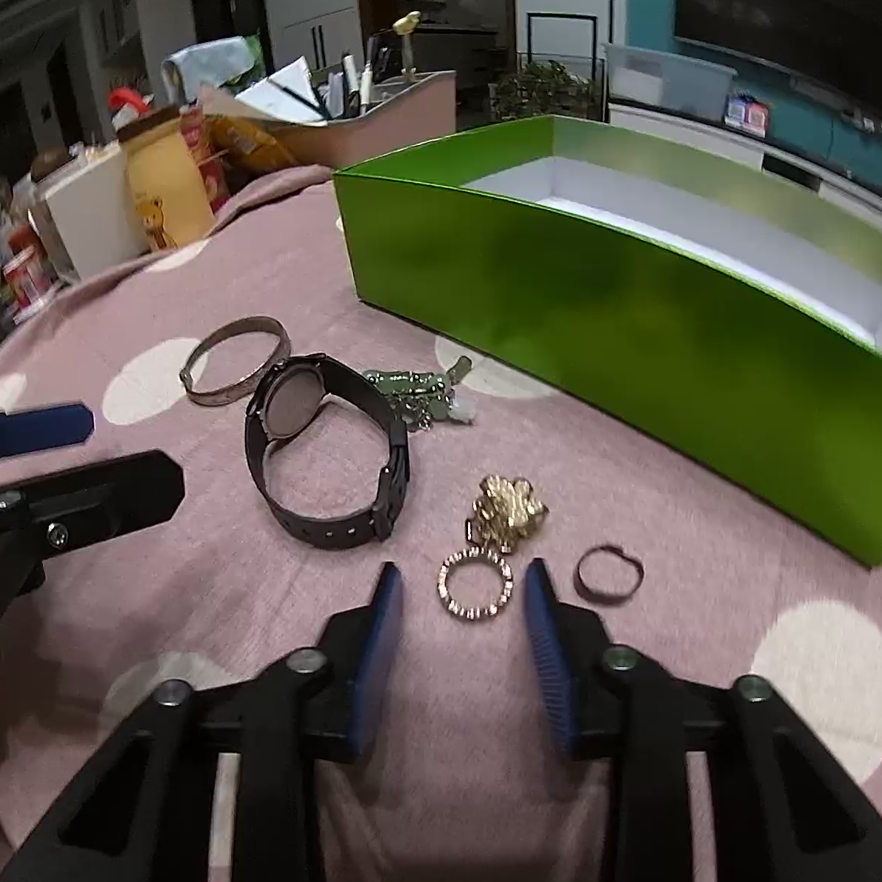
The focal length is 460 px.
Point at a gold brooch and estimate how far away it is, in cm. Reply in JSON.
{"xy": [508, 513], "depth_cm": 13.3}
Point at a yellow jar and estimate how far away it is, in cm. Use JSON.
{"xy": [171, 199], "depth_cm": 29.2}
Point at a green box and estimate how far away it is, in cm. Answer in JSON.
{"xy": [697, 296], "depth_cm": 11.3}
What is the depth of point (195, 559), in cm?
13.8
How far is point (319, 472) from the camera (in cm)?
16.1
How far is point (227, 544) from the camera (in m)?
0.14
